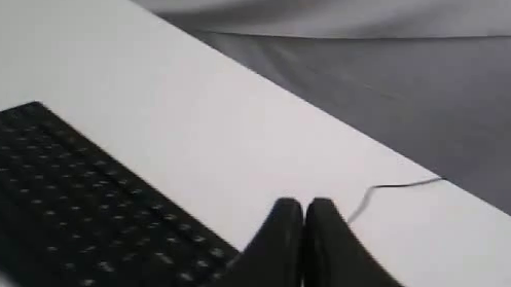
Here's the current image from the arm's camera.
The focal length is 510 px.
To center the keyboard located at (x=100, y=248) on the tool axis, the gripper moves 16.5 centimetres to the left and 17.9 centimetres down.
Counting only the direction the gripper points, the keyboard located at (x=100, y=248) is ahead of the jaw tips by 26.7 centimetres.
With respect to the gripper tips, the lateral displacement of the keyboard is 16.5 centimetres to the left.
